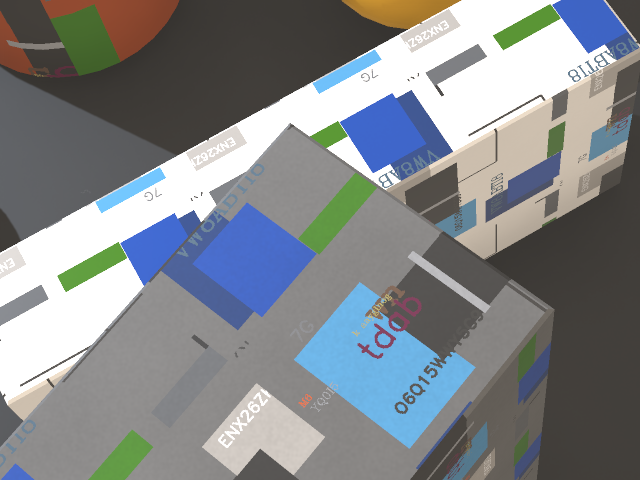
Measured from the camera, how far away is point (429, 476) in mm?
261

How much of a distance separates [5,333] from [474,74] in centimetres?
14.0

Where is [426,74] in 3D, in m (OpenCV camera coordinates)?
(0.028, -0.044, 0.412)

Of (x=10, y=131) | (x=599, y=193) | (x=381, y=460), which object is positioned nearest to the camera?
(x=381, y=460)

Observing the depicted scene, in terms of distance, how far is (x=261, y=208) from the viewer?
275 millimetres

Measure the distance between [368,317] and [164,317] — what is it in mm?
36

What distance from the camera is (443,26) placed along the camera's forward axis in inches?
16.40

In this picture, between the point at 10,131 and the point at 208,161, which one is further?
the point at 10,131

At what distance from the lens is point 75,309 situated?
1.300 feet

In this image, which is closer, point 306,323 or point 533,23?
point 306,323

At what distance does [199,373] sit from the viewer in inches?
10.39

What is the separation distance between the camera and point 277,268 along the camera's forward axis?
0.270m

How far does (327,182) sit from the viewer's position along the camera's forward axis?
0.903ft

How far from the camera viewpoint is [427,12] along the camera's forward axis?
479 millimetres

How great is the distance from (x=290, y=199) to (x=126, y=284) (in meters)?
0.132

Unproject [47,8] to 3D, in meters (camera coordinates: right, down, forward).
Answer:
(-0.084, -0.072, 0.476)

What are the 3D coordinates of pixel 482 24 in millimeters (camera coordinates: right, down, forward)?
(44, -58, 416)

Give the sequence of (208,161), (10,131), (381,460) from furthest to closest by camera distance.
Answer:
(10,131) > (208,161) > (381,460)

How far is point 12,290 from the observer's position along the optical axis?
0.400 m

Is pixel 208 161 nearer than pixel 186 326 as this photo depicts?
No

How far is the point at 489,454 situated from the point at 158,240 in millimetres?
135

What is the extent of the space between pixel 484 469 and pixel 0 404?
222mm

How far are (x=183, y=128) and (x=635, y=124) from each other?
0.147 meters
